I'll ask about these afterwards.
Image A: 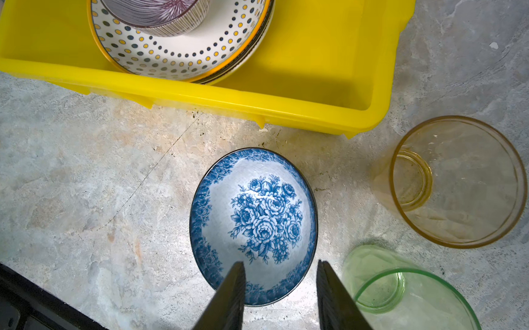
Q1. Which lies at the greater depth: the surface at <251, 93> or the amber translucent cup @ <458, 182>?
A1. amber translucent cup @ <458, 182>

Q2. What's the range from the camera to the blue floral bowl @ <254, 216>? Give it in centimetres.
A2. 21.8

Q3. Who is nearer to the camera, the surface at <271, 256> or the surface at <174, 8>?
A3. surface at <271, 256>

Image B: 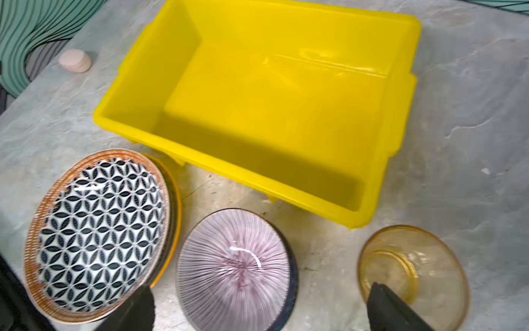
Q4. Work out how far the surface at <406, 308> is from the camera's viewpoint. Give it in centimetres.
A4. 8.1

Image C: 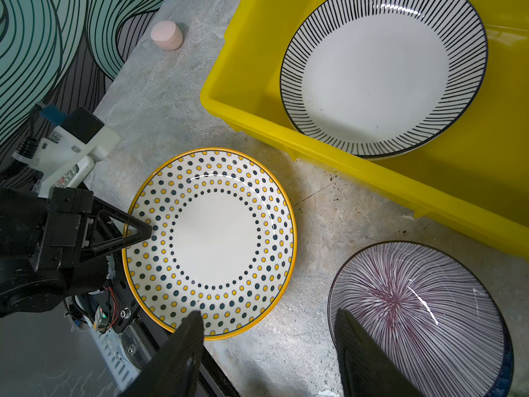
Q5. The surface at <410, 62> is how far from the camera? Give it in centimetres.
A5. 25.3

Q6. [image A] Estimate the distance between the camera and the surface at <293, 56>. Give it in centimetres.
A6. 24.4

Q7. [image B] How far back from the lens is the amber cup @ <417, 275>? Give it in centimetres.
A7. 29.5

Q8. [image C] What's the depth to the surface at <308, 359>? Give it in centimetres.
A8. 26.2

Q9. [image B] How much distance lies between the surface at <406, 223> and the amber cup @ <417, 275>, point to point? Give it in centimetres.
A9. 5.4

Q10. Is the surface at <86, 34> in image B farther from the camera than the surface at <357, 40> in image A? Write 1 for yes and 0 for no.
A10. 1

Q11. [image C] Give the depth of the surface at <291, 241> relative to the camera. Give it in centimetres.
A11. 26.0

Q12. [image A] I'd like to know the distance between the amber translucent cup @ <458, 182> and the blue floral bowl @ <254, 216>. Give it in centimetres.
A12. 21.5

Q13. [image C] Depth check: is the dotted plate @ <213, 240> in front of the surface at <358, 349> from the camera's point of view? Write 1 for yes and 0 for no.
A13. 0

